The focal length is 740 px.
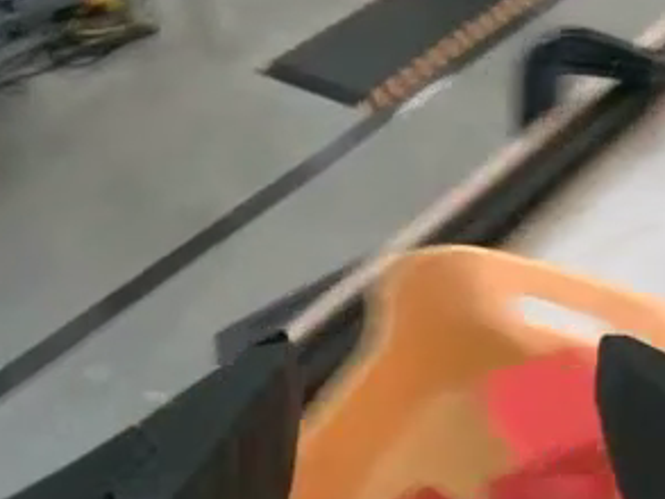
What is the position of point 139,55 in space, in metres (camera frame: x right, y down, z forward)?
(-0.668, -0.677, 2.599)

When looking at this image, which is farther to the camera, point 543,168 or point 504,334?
point 543,168

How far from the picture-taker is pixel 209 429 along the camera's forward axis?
0.246 feet

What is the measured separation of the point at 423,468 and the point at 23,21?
302.3 cm

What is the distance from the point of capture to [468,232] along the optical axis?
0.297 metres

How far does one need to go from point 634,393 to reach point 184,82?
95.31 inches

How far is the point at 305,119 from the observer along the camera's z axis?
208.3 cm

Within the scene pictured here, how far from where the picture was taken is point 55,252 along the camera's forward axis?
1841 millimetres

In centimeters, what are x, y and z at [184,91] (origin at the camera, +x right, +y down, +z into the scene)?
(-45.9, -49.6, 233.6)

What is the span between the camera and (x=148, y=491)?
63 mm

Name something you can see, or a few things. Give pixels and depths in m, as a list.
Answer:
- yellow-orange bin (436, 307): 0.250 m

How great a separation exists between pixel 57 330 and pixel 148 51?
4.307ft

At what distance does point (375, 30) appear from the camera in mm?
2389

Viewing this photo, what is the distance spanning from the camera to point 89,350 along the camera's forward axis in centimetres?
156.8

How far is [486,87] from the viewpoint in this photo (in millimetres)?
2018

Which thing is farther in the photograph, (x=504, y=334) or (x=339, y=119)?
(x=339, y=119)

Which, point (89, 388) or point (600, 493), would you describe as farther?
point (89, 388)

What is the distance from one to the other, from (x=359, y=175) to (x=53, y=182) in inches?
34.55
